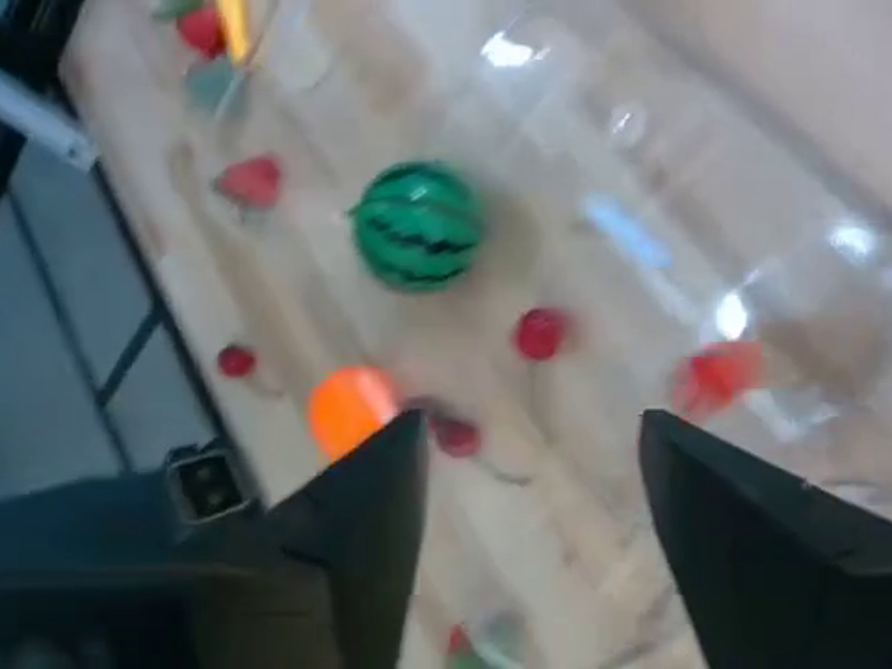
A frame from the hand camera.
Input: How wide is the small red cherry at (x=537, y=331), so I know how far to open the claw? (Unit: mm) Leave out the unit.
Output: 23
